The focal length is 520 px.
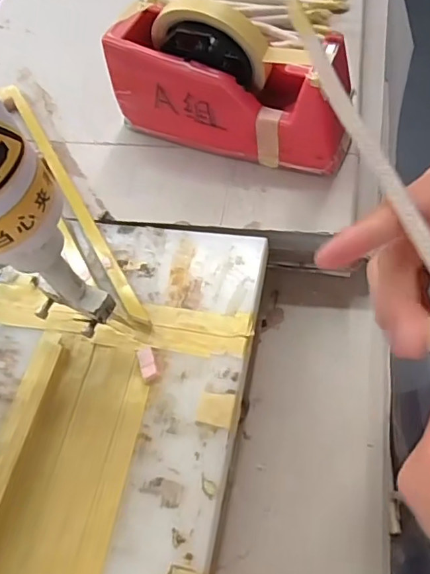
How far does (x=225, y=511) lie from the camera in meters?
0.387

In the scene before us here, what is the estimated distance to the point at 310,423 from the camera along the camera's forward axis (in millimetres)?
396

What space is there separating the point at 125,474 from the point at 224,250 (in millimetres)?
159

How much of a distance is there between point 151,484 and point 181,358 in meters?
0.075

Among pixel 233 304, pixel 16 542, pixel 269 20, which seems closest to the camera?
pixel 16 542

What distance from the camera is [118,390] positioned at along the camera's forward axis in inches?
14.47

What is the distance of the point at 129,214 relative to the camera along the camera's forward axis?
0.428 metres

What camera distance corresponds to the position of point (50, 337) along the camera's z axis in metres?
0.392

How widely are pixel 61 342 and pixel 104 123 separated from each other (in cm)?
21.4

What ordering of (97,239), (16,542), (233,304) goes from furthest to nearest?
1. (97,239)
2. (233,304)
3. (16,542)

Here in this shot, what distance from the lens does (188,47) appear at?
0.394 metres

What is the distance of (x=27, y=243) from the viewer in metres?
0.252

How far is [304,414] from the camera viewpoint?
0.399 metres

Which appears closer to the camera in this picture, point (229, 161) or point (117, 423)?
point (117, 423)

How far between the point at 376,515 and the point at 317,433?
6.1 centimetres

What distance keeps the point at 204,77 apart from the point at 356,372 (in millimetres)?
251

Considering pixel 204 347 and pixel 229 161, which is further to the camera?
pixel 229 161

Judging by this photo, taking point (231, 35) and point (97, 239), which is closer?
point (231, 35)

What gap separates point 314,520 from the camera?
1.225 feet

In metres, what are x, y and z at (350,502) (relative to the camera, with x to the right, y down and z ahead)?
(0.092, 0.138, 0.373)

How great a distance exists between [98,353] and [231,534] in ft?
0.482

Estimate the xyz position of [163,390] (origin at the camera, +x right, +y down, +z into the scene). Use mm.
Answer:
(-32, 63, 362)

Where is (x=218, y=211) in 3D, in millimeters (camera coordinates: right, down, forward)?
(4, -63, 415)
